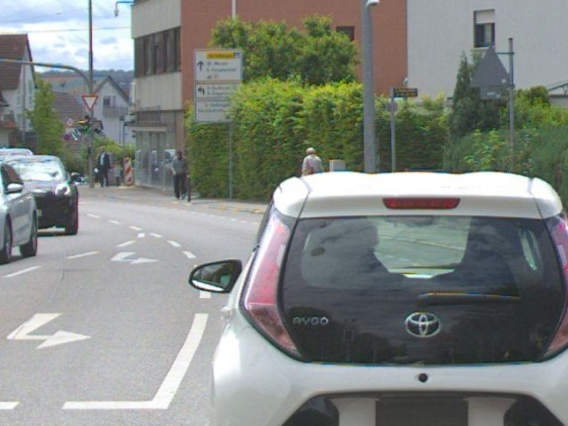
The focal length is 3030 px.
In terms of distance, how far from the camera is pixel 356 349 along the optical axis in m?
10.9

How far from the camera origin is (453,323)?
35.8 ft

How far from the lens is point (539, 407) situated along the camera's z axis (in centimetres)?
1083

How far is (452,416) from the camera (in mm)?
10883

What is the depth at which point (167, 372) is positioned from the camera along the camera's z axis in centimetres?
2105

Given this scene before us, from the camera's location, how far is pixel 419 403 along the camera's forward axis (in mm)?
10849

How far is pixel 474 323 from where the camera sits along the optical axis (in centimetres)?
1090

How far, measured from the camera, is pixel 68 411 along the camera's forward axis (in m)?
18.0

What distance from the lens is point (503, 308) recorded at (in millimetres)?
10880
